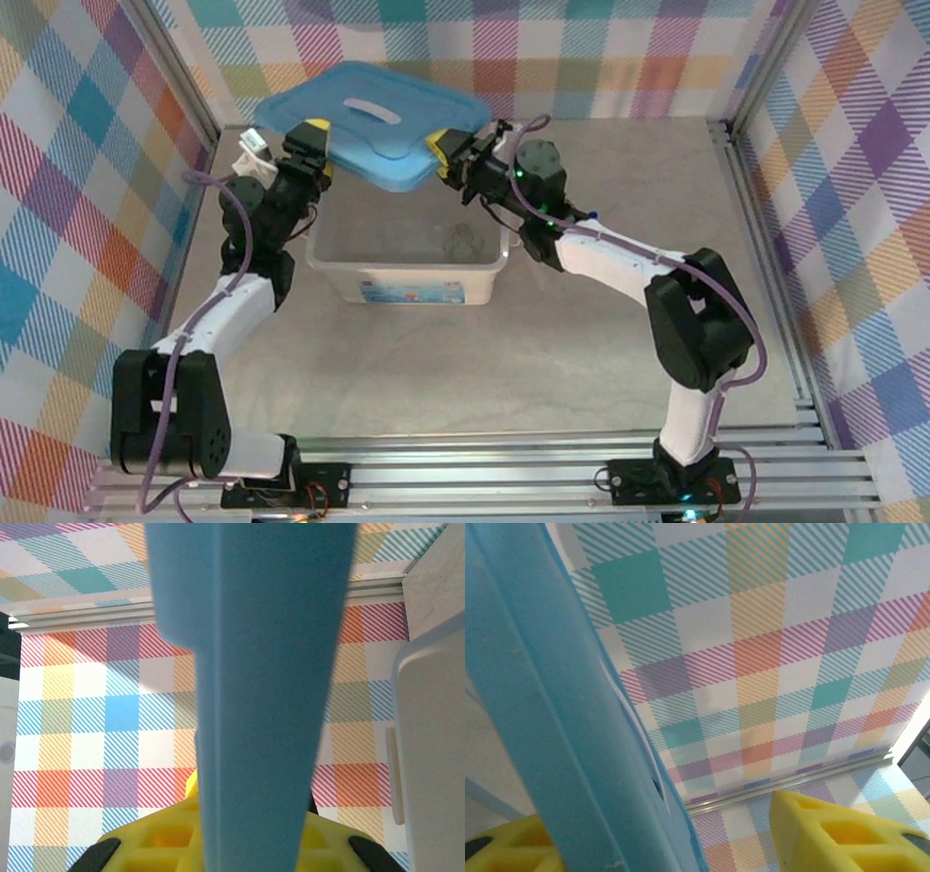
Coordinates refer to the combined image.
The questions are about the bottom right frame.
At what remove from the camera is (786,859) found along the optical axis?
79 millimetres

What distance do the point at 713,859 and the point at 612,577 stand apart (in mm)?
798

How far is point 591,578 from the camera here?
0.361m

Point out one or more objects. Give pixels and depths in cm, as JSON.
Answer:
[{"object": "plaid wall", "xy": [770, 669], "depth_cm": 55.2}]

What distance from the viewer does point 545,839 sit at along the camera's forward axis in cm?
7.2

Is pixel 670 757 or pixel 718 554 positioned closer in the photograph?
pixel 718 554

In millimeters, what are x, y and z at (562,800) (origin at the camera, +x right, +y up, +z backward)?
(-27, -21, -58)

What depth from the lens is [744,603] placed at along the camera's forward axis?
0.438 m

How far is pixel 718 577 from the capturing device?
15.66 inches

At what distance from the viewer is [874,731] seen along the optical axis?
2.722 feet

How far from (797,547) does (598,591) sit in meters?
0.279

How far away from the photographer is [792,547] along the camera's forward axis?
1.281ft

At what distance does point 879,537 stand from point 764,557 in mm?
173

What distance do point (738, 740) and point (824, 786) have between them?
41.5 cm

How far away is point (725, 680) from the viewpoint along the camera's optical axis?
1.799ft

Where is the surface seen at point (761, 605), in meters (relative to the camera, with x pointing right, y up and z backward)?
(0.106, 0.145, -0.445)

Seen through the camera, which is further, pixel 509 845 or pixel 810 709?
pixel 810 709

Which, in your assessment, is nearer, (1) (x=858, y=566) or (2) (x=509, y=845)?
(2) (x=509, y=845)
